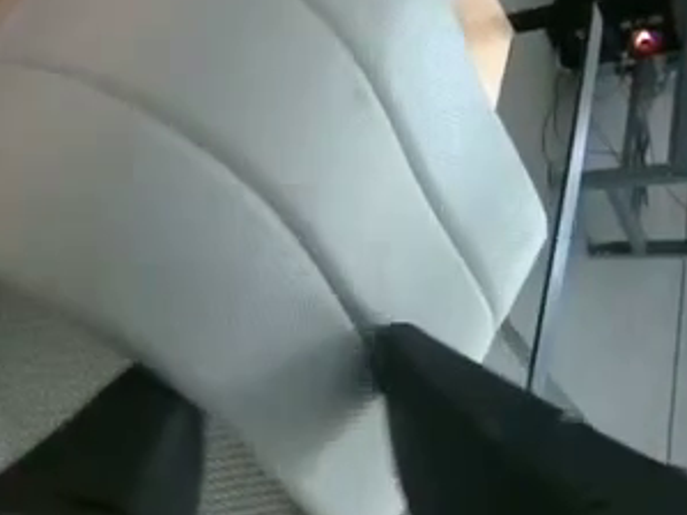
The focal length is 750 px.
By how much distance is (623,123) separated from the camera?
343.1 cm

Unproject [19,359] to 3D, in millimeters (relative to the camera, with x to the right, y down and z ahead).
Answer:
(-45, 14, 100)

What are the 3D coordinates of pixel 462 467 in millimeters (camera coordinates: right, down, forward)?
(12, 21, 79)

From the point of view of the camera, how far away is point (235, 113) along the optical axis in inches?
3.63

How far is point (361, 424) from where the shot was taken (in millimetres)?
113

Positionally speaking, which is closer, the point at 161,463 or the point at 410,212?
the point at 161,463

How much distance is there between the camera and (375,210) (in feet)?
0.357

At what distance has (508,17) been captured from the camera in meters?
0.316

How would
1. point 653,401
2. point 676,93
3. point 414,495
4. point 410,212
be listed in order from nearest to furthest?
point 414,495 < point 410,212 < point 676,93 < point 653,401

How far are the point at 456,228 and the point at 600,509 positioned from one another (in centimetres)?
6.8

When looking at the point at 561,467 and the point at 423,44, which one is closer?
the point at 561,467

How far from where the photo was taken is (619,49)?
131.27 inches

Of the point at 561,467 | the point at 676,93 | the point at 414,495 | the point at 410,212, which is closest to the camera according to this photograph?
the point at 561,467

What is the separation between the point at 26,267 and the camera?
81 millimetres

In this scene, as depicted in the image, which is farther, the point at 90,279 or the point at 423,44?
the point at 423,44

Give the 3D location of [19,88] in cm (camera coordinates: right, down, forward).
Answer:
(-4.0, -2.1, 8.7)

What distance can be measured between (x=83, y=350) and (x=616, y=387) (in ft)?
12.912

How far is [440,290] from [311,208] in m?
0.033

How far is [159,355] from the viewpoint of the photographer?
0.285 ft

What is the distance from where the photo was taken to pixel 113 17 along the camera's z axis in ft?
0.302

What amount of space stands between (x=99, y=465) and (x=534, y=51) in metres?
3.379

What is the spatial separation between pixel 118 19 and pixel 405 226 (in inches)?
2.01
